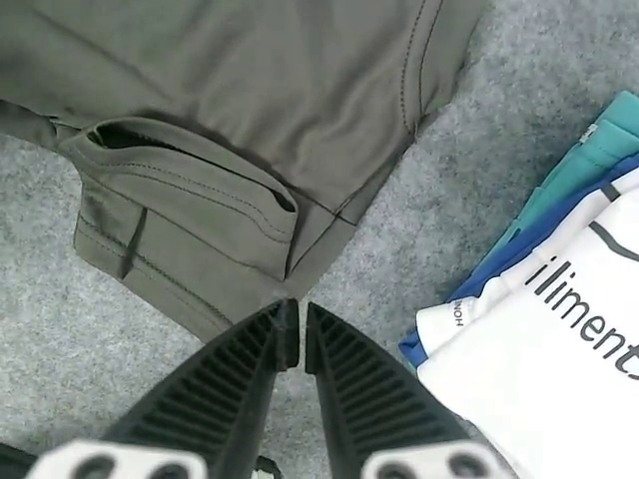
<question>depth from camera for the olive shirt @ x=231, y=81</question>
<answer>Around 22.3 centimeters.</answer>
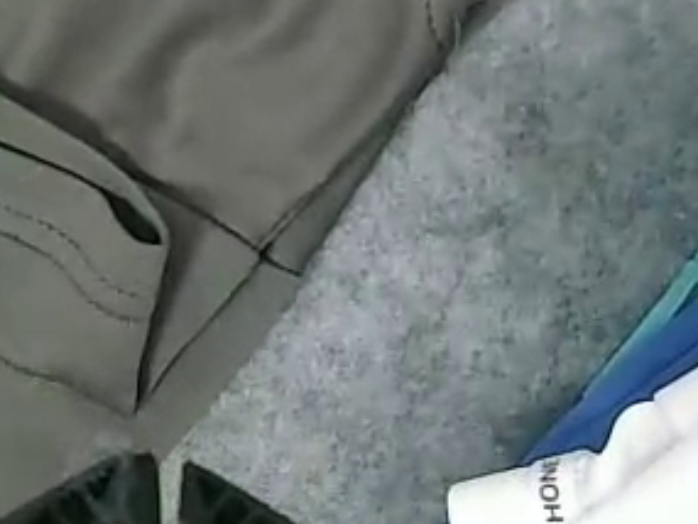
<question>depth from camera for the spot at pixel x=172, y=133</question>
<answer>Around 23.2 centimeters.</answer>
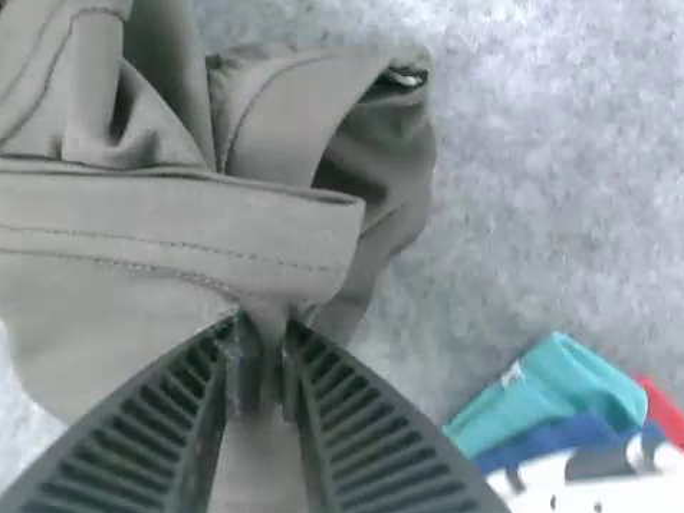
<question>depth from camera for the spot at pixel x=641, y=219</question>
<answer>Around 28.9 centimeters.</answer>
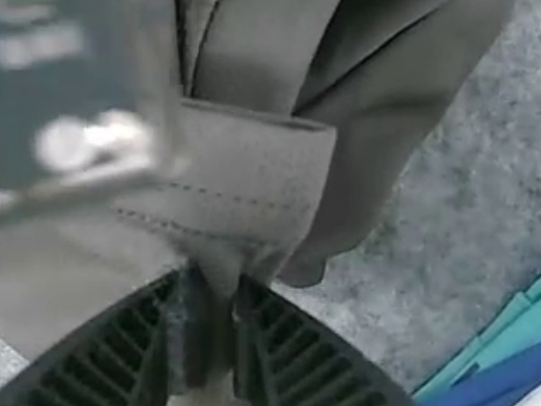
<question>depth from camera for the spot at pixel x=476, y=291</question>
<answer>Around 25.9 centimeters.</answer>
